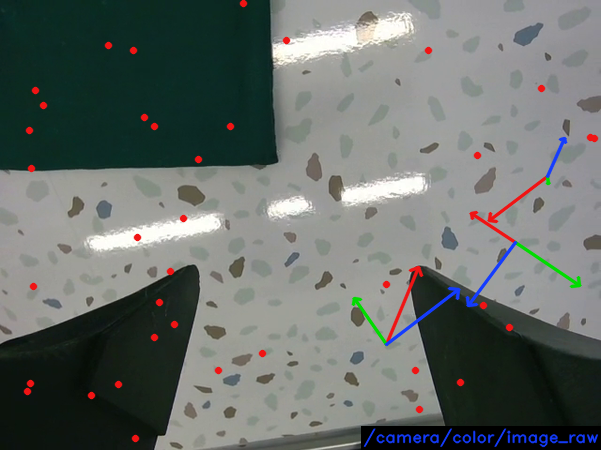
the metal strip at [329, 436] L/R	right
